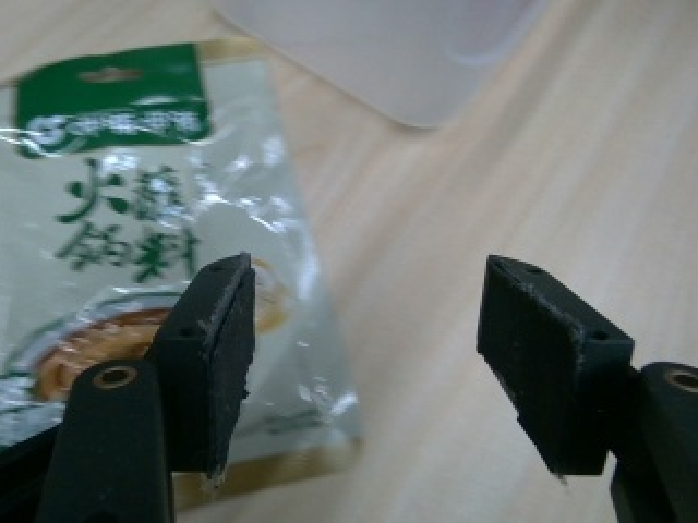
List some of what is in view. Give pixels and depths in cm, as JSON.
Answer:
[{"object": "flat green-and-silver foil sachet", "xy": [151, 271], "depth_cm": 16.2}]

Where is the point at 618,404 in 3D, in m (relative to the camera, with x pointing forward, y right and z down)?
(0.073, 0.041, 0.022)

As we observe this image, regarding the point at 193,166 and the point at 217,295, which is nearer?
the point at 217,295

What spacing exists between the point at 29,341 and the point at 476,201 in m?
0.171

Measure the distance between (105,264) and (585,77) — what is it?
233 mm

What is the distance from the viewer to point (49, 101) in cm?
18.2

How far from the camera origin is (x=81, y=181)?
6.78 inches

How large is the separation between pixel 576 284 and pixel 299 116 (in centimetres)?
13.5

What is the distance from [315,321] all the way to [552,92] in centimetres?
16.2

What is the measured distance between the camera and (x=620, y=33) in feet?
0.826

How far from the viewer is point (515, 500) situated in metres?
0.161

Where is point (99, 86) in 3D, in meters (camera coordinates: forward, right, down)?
(0.190, -0.103, -0.073)

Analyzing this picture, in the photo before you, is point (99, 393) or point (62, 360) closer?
point (99, 393)

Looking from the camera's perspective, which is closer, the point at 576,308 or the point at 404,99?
the point at 576,308

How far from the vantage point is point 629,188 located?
21.5cm

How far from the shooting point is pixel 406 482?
0.522 ft

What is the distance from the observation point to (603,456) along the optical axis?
7.6 centimetres

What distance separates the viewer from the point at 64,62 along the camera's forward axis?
7.55 inches
